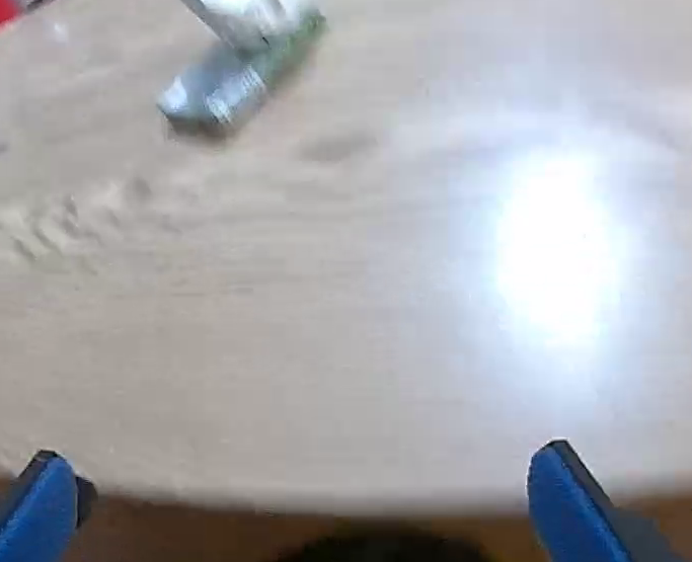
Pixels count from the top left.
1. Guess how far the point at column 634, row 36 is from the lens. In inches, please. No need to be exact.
11 in
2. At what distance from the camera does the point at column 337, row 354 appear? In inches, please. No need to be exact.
9 in
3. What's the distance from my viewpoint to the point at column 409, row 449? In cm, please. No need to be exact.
21 cm
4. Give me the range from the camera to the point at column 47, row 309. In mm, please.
311 mm
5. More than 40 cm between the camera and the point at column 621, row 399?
no
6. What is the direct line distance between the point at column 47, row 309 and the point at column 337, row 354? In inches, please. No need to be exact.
7 in
